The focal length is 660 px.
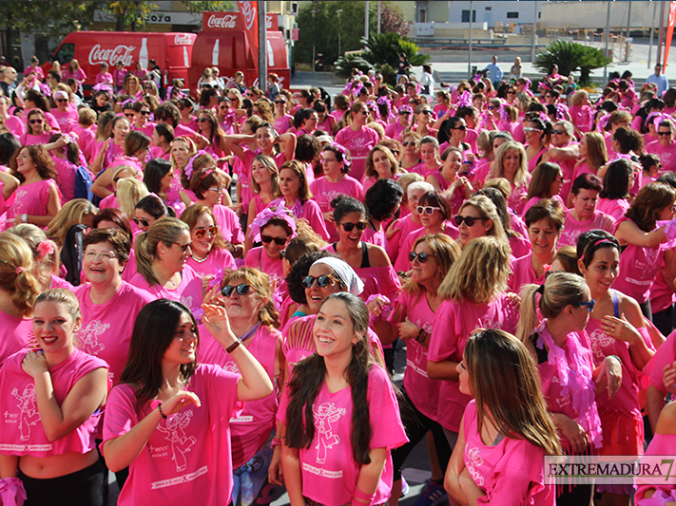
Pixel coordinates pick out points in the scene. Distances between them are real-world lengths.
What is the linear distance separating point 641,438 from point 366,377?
1669 mm

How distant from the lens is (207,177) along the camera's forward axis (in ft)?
19.9

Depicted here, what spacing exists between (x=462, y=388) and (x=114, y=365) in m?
2.03

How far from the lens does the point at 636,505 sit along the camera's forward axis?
9.35 feet

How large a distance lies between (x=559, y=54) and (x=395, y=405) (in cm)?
2663

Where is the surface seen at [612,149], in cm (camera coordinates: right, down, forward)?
(342, -129, 816)

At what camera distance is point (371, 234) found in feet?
17.8

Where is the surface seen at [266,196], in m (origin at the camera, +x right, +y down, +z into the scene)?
(-0.70, -0.55, 6.48)

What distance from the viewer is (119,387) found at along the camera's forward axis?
112 inches

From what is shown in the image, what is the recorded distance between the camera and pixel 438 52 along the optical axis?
47204 millimetres

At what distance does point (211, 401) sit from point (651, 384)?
2.22m

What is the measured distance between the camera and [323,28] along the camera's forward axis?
151 ft

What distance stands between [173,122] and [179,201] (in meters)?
3.75

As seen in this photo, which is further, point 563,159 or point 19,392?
point 563,159

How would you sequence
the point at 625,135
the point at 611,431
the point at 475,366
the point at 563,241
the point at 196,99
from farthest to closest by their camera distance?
the point at 196,99
the point at 625,135
the point at 563,241
the point at 611,431
the point at 475,366

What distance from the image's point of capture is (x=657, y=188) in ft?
16.5

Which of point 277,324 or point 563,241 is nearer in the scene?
point 277,324

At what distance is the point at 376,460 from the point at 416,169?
536 centimetres

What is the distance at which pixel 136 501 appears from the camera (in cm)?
286

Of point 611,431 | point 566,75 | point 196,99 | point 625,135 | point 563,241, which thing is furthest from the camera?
point 566,75

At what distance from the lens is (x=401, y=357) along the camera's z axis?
21.2ft

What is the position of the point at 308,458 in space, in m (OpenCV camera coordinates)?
(-0.13, 0.90, 2.92)
